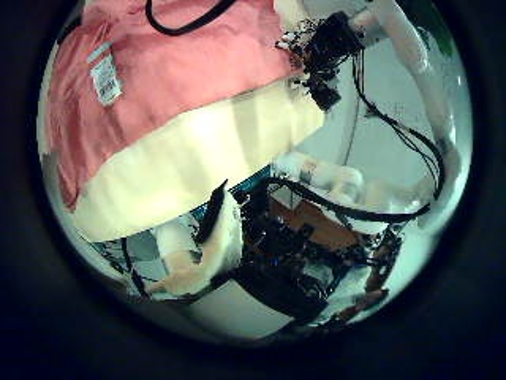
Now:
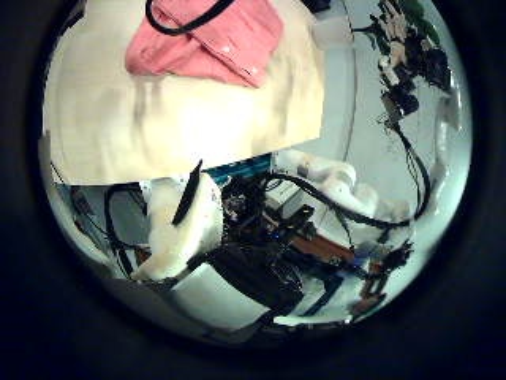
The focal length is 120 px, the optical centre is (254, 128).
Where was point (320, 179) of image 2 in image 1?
[324, 187]
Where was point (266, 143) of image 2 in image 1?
[261, 158]
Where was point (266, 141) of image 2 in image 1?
[261, 156]
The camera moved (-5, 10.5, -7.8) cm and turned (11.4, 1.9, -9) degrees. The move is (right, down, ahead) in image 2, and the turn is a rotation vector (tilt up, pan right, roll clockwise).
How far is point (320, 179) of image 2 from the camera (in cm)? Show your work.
In image 1: (324, 187)
Lens distortion: too large to triangulate
Depth by eye ≈ 36.4 cm
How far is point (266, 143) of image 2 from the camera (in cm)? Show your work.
In image 1: (261, 158)
Lens distortion: small
Without the rotation = (261, 158) rotated by (-11.4, -1.9, 9) degrees = (250, 185)
Disparity in y = 185 - 143 = 42 px
Pixels from centre = 185 - 128 = 57 px
Depth = (focal length × move down - pixels from centre × move ahead) / disparity = (120 × 10.5 - 57 × (-7.8)) / 42 = (1260 - (-444.6)) / 42 = 1704.6 / 42 = 40.6 cm
